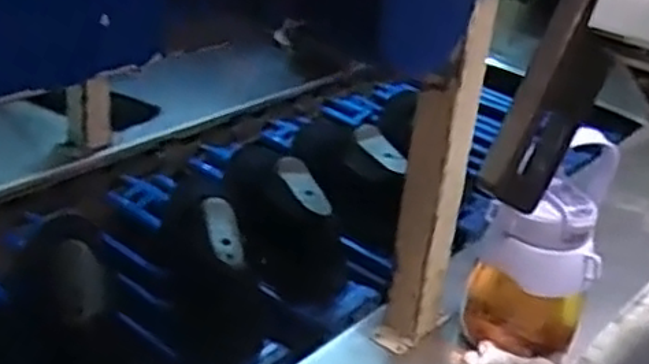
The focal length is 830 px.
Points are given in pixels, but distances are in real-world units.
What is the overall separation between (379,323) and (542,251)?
17.8cm

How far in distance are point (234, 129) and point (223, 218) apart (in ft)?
1.384

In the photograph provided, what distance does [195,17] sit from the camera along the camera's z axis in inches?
18.82

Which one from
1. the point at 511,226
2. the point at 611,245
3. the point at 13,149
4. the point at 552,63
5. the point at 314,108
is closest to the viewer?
the point at 552,63

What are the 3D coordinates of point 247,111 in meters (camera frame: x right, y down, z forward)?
(-0.113, -0.103, 1.204)

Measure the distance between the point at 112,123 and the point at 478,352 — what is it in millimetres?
586

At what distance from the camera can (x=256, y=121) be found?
1253 millimetres

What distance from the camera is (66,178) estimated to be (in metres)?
1.037

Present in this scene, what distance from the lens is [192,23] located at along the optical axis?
18.83 inches

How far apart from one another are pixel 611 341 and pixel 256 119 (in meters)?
0.771

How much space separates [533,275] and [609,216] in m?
0.362

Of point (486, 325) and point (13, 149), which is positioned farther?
point (13, 149)

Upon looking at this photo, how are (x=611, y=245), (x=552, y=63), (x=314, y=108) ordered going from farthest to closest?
(x=314, y=108) → (x=611, y=245) → (x=552, y=63)

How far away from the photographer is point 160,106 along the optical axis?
1.179 metres

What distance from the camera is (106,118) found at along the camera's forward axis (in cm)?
106.0

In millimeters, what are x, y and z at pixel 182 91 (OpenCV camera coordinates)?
(-209, -134, 1219)

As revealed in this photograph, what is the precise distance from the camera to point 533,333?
0.779 meters

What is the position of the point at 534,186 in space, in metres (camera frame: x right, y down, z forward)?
(0.063, 0.001, 0.246)

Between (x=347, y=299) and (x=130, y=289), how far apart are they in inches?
8.88

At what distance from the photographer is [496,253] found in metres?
0.734

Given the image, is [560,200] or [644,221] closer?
[560,200]

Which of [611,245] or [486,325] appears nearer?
[486,325]

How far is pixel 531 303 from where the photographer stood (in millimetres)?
776
